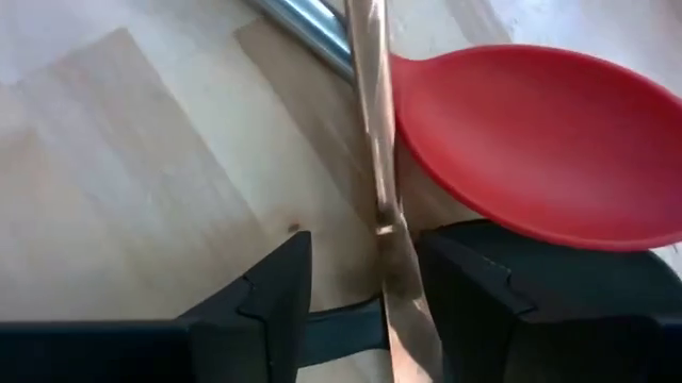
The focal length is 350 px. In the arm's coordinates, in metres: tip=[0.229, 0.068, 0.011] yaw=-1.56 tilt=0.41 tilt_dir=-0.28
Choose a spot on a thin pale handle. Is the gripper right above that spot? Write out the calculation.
Thin pale handle: at (379, 160)
Going straight down, the gripper lands at: (358, 239)
Gap right in the image ~ 0.003 m
Gap up in the image ~ 0.028 m
Image right, in the arm's axes = (cos(yaw), sin(yaw)) = (cos(-1.56), sin(-1.56)) = (0.011, -1.000)
Image up, in the arm's axes = (-sin(yaw), cos(yaw)) = (1.000, 0.011)
Move = gap right * image right + gap up * image up = 0.003 * (0.011, -1.000) + 0.028 * (1.000, 0.011) = (0.028, -0.003) m
New position = tip + move = (0.229, 0.068) + (0.028, -0.003) = (0.257, 0.065) m
Distance to move = sqrt(0.028**2 + (-0.003)**2) = 0.028 m
Lined up (within 0.02 m)? 0.028 >= 0.02, so no
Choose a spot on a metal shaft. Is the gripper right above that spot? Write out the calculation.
Metal shaft: at (304, 26)
Going straight down, the gripper lands at: (358, 239)
Gap right in the image ~ -0.022 m
Gap up in the image ~ 0.080 m
Image right, in the arm's axes = (cos(yaw), sin(yaw)) = (cos(-1.56), sin(-1.56)) = (0.011, -1.000)
Image up, in the arm's axes = (-sin(yaw), cos(yaw)) = (1.000, 0.011)
Move = gap right * image right + gap up * image up = -0.022 * (0.011, -1.000) + 0.080 * (1.000, 0.011) = (0.080, 0.023) m
New position = tip + move = (0.229, 0.068) + (0.080, 0.023) = (0.309, 0.091) m
Distance to move = sqrt(0.080**2 + 0.023**2) = 0.083 m
Lined up (within 0.02 m)? 0.083 >= 0.02, so no
